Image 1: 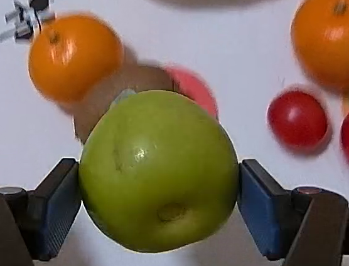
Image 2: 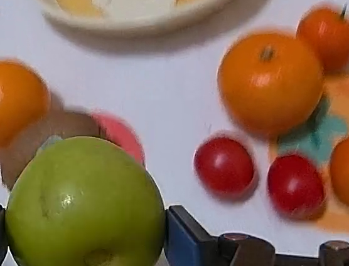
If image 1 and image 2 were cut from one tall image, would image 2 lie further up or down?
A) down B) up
B
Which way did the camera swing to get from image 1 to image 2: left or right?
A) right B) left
A
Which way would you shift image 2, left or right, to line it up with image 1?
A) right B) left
A
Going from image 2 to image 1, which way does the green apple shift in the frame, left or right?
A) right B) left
A
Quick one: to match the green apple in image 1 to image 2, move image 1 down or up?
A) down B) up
A
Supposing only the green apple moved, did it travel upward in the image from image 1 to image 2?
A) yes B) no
B
